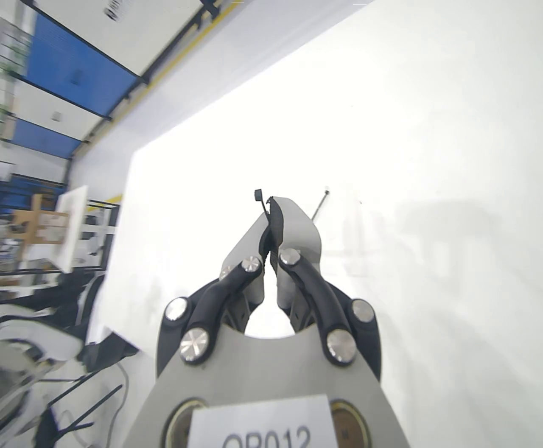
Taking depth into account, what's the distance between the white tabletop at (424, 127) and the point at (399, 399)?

Around 0.275 m.

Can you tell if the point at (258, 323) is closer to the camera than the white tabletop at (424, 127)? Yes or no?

no

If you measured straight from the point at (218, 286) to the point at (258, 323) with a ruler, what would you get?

Best guess: 0.250 m.

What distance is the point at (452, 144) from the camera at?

0.192 m or so.

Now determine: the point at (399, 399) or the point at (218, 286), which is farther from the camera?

The point at (399, 399) is more distant.

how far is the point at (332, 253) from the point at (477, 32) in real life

Looks like 0.277 m.

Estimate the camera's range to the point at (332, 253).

Close to 0.243 m.

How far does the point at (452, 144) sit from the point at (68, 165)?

Close to 6.057 m.

